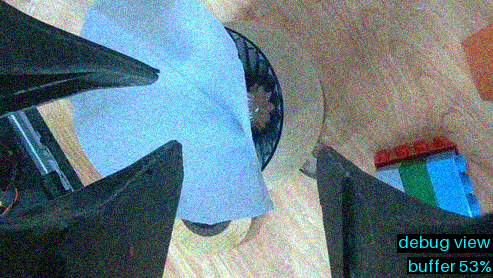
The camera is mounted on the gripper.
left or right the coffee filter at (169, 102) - left
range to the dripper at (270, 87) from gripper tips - 3.7 cm
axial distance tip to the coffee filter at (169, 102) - 2.3 cm
